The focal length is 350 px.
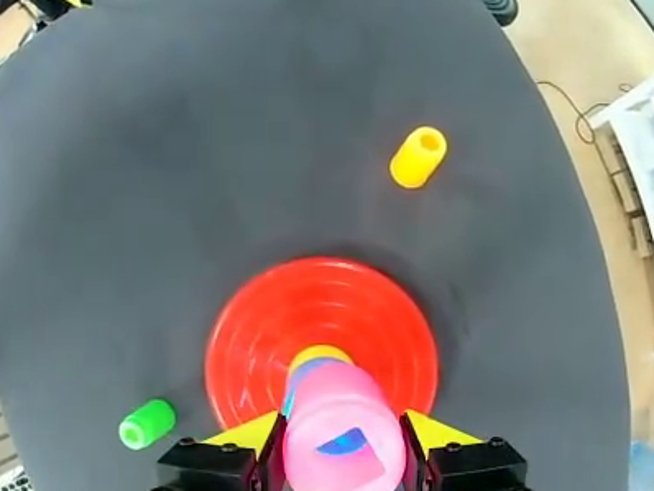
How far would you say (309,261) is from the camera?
0.242 metres

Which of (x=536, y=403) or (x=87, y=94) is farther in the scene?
(x=87, y=94)

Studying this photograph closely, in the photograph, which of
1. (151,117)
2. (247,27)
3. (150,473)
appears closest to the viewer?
(150,473)

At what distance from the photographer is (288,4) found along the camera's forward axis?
312 millimetres

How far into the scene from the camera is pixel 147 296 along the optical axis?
0.255m

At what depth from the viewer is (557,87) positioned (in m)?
1.150

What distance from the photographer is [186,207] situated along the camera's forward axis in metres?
0.269

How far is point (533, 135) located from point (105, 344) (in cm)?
43.7

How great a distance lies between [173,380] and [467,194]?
285mm

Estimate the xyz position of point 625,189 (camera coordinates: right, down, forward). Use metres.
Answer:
(1.205, -0.284, 1.028)

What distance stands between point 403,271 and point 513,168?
14.6cm

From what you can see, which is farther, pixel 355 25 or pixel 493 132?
pixel 355 25

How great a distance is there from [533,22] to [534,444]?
1820mm

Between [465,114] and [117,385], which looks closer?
[117,385]

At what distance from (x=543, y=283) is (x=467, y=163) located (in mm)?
125

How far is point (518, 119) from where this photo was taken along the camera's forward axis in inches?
11.41

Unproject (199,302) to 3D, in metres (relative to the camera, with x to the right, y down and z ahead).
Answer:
(-0.099, 0.042, 0.255)

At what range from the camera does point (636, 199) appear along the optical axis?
3.259 ft

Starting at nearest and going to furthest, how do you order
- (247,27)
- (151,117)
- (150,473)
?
1. (150,473)
2. (151,117)
3. (247,27)

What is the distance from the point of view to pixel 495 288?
0.854 ft

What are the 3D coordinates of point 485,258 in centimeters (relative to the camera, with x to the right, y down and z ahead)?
(12.9, 0.8, 26.5)

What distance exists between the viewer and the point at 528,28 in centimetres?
120.9

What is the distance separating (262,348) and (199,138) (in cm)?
18.6
